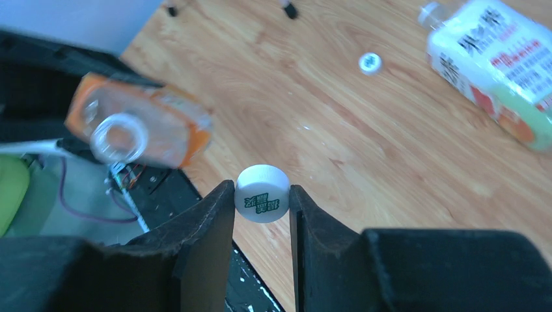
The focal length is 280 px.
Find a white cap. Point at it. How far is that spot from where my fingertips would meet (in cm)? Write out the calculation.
Where the fingertips would meet: at (262, 188), depth ≈ 14.9 cm
White cap: at (261, 195), depth ≈ 13.6 cm
Forward = object depth − fingertip depth = 13.6 − 14.9 = -1.3 cm
Right of the fingertips ≈ 0.0 cm
Down from the fingertips ≈ 0.2 cm
Distance = √(forward² + right² + down²) = √((-1.3)² + 0.0² + 0.2²) = 1.3 cm
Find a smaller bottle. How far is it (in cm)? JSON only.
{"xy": [142, 125], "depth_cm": 19.1}
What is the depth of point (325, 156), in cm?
41.8
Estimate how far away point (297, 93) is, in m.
0.463
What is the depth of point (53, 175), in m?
0.693
